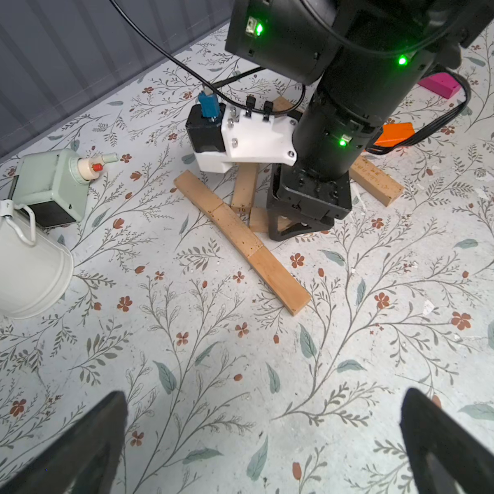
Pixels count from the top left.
Operator: Looking at the gripper, is the orange block off to its left or its right? Answer in JSON.
Robot: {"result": "right"}
Operator: Distance from the end of the fingers to the short plank @ (293, 295), please. In cm, please. Answer in JSON.
Robot: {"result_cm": 18.8}
Operator: Given the gripper's current pointing direction, how far ahead of the fingertips is the orange block? In cm, please. Answer in JSON.
Robot: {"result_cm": 32.7}
Operator: up or down, end-effector frame, gripper line to the orange block, how far
In cm, please. Answer in JSON. Use signs: + is up.
Robot: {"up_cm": 5.1}
